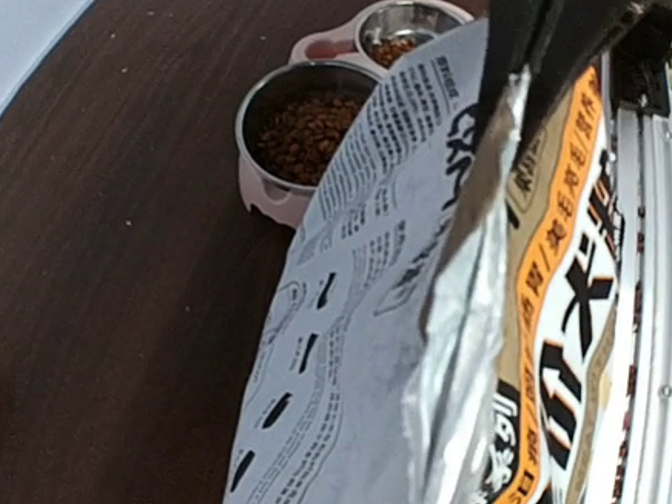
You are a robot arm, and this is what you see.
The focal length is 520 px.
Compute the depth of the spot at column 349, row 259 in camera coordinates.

approximately 7.6 in

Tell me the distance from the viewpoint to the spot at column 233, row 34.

approximately 22.8 in

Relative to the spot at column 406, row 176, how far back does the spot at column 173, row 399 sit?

approximately 7.5 in

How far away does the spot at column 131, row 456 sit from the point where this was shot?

approximately 14.3 in

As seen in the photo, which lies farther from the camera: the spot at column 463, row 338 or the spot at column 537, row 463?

the spot at column 537, row 463

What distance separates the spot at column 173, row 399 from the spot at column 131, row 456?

approximately 2.3 in

